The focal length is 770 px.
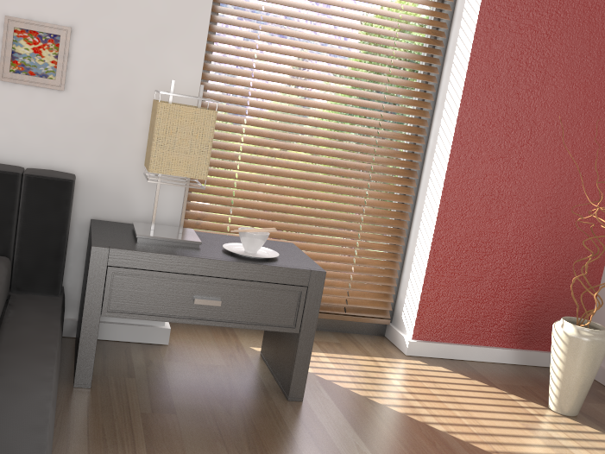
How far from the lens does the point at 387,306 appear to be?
3213mm

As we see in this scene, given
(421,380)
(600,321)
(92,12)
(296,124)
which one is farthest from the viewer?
(600,321)

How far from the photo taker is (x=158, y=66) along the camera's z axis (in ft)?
8.21

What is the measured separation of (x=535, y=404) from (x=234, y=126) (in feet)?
4.91

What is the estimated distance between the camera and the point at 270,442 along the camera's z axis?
2.07m

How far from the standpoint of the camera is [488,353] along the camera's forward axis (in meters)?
3.16

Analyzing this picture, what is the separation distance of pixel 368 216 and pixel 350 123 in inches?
15.0

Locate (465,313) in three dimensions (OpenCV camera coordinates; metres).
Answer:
(0.66, 0.35, 3.12)

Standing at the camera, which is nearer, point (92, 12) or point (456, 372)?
point (92, 12)

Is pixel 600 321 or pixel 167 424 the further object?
pixel 600 321

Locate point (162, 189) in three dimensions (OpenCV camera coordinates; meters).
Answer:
(-0.48, -0.13, 2.59)

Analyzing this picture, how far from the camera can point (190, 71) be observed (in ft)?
8.31

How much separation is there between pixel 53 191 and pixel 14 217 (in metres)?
0.14

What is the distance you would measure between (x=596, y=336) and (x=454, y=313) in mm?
617

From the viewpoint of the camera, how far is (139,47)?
8.11ft

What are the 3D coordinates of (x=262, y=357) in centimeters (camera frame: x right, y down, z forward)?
(-14, 46, 271)

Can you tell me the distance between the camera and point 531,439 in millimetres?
2429

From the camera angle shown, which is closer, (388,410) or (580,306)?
(388,410)

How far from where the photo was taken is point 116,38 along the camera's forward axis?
2449 millimetres

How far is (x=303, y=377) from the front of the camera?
93.6 inches

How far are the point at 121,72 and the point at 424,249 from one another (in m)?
1.36

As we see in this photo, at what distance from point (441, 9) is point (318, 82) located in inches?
22.4

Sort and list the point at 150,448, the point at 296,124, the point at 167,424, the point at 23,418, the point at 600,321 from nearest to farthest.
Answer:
1. the point at 23,418
2. the point at 150,448
3. the point at 167,424
4. the point at 296,124
5. the point at 600,321
